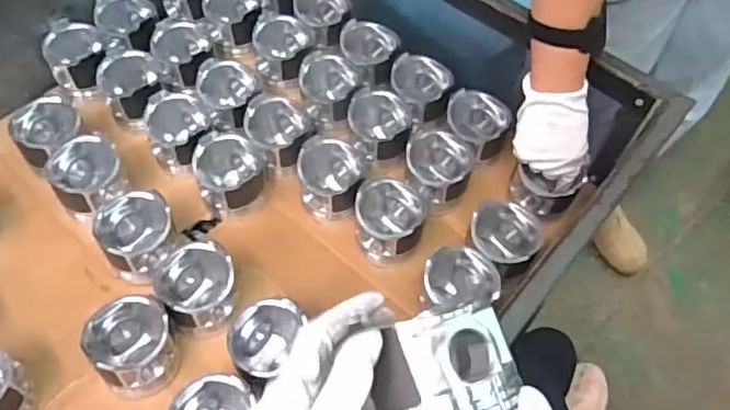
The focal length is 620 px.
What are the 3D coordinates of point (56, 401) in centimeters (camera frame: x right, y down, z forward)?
(-32.0, 20.4, 64.5)

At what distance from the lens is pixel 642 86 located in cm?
69.6

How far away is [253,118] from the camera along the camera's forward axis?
0.789m

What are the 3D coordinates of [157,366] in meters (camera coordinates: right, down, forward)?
(-0.217, 0.169, 0.649)

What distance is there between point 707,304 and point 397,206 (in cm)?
84.9

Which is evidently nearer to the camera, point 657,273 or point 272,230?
point 272,230

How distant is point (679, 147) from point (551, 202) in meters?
0.847

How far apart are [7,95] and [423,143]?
0.575 m

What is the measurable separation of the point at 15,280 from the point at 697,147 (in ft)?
4.560

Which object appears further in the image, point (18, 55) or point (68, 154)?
point (18, 55)

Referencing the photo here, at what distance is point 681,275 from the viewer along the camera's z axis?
1.305 metres

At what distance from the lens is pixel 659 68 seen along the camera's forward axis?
0.938m

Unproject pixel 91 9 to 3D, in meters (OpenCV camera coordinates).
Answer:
(-0.380, -0.272, 0.865)

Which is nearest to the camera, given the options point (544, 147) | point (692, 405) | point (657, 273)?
point (544, 147)

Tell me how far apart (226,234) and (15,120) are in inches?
11.34

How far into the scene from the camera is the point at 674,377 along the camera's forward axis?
47.34 inches

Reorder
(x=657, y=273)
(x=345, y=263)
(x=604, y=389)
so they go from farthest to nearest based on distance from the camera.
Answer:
(x=657, y=273), (x=604, y=389), (x=345, y=263)

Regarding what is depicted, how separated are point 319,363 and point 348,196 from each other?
401mm

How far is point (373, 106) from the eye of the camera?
836 millimetres

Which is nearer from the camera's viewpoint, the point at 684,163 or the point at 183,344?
the point at 183,344

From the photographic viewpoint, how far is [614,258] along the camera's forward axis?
1.308 meters

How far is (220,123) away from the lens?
80.2cm

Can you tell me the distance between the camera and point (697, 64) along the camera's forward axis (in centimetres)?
93.2
